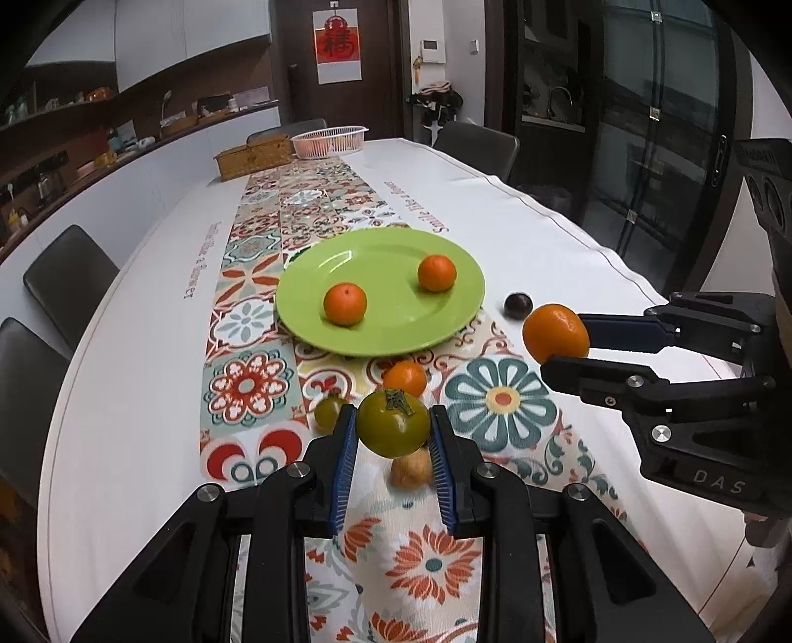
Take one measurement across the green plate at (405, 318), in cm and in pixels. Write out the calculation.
Physical size ≈ 21.5 cm
Endpoints: (276, 299), (484, 285)
Size in pixels = √((484 − 276)² + (299 − 285)²) = 208 px
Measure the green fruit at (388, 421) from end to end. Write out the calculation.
Physical size ≈ 2.8 cm
Endpoints: (360, 405), (425, 442)
Size in pixels = √((425 − 360)² + (442 − 405)²) = 75 px
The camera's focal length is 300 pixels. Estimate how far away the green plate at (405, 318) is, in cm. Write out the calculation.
Distance = focal length × physical size ÷ size in pixels = 300 × 21.5 ÷ 208 = 31.0 cm
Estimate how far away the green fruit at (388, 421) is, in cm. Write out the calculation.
Distance = focal length × physical size ÷ size in pixels = 300 × 2.8 ÷ 75 = 11.2 cm
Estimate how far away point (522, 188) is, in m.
1.90
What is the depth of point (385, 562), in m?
0.15
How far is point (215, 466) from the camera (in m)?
0.19
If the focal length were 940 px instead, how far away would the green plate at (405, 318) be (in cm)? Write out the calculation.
Distance = focal length × physical size ÷ size in pixels = 940 × 21.5 ÷ 208 = 97.2 cm
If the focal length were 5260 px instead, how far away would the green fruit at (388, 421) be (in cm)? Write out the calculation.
Distance = focal length × physical size ÷ size in pixels = 5260 × 2.8 ÷ 75 = 196.4 cm
